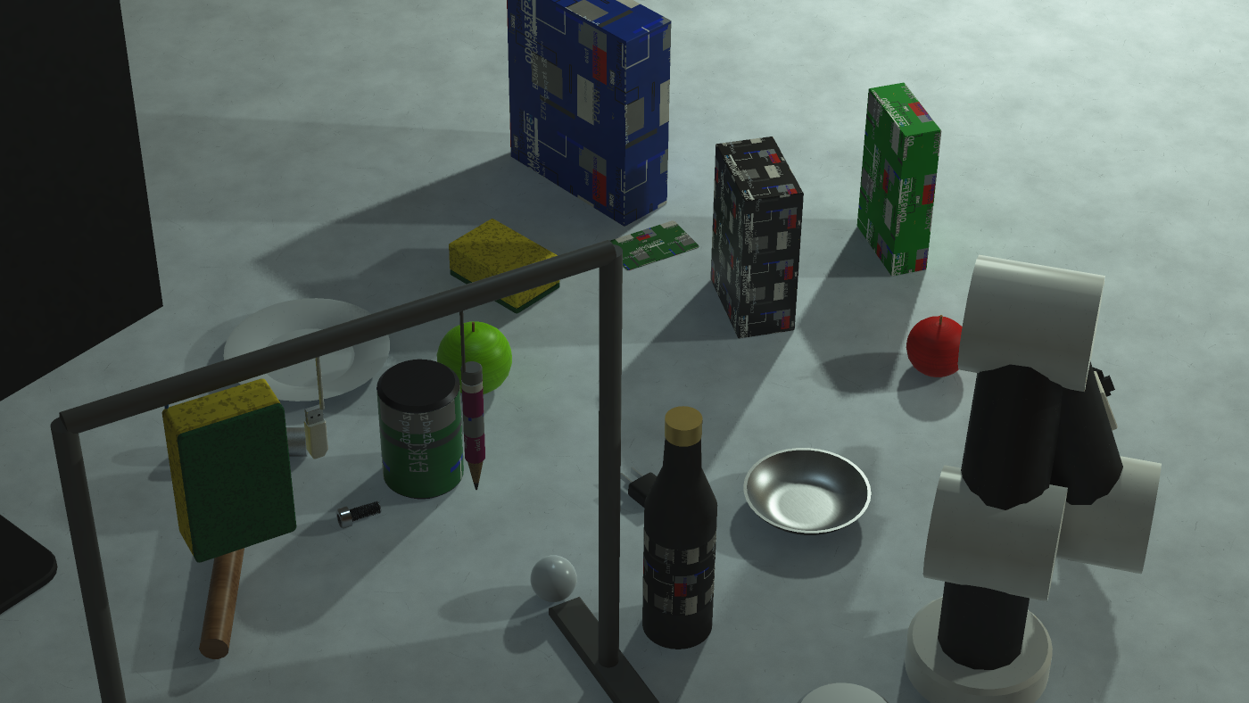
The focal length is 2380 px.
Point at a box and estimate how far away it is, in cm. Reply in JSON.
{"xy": [756, 236], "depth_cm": 227.5}
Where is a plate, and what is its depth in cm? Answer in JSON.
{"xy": [300, 322], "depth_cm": 235.2}
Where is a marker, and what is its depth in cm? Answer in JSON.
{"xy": [473, 418], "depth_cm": 174.4}
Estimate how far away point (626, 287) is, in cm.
241.3
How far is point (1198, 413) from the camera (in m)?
2.27
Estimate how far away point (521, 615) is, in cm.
204.7
